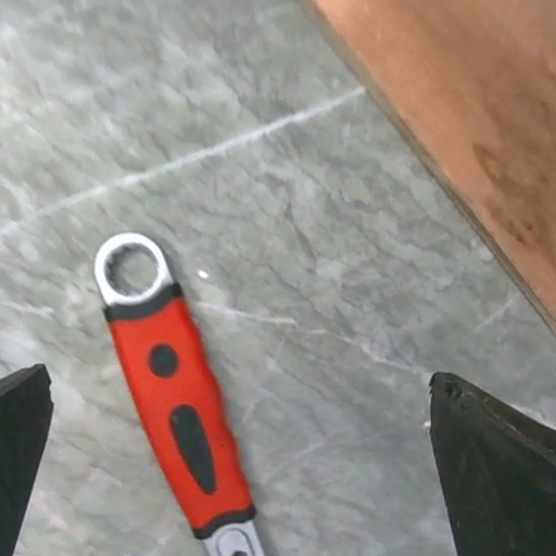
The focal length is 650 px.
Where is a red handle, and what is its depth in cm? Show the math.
Location: (172, 382)
Opposite edges: (144, 303), (223, 525)
Size in the image = sqrt((223 - 144)^2 + (525 - 303)^2) = 236 px
Physical size ≈ 10.2 cm
Depth = focal length * physical size / size in the image = 650 * 10.2 / 236 = 28.1 cm
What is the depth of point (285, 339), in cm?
29.4
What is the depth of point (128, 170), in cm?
27.8
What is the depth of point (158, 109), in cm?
27.8
